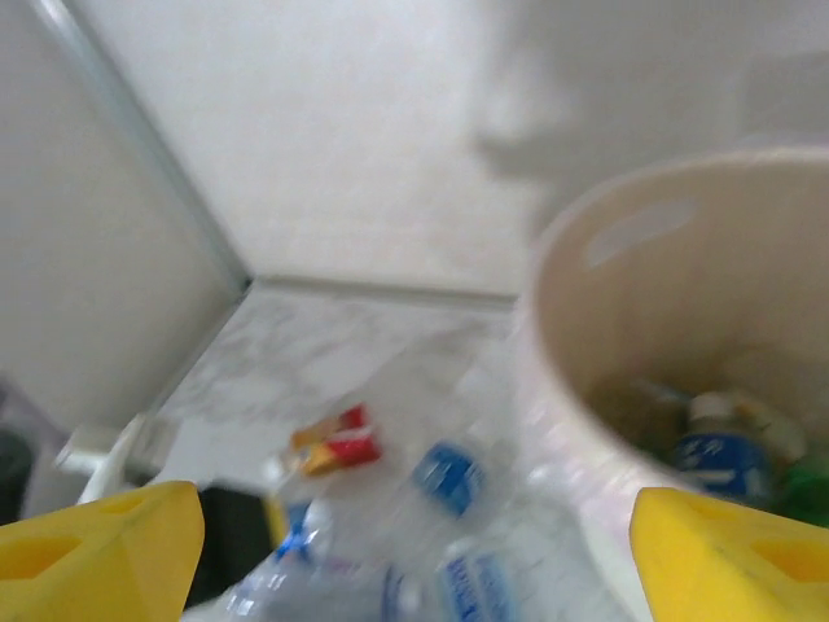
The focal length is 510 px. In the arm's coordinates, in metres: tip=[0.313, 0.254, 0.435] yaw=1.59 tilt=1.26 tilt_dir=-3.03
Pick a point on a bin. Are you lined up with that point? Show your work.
Bin: at (570, 299)
Where the gripper would land, going straight down: below the image
Gap right in the image ≈ 0.063 m
Gap up in the image ≈ 0.218 m
Image right, in the arm's axes = (cos(yaw), sin(yaw)) = (cos(1.59), sin(1.59)) = (-0.019, 1.000)
Image up, in the arm's axes = (-sin(yaw), cos(yaw)) = (-1.000, -0.019)
Move = gap right × image right + gap up × image up = 0.063 × (-0.019, 1.000) + 0.218 × (-1.000, -0.019) = (-0.219, 0.059) m
New position = tip + move = (0.313, 0.254) + (-0.219, 0.059) = (0.094, 0.313) m
Length of the move = √((-0.219)² + 0.059²) = 0.227 m
Lined up (within 0.02 m)? 0.227 ≥ 0.02, so no
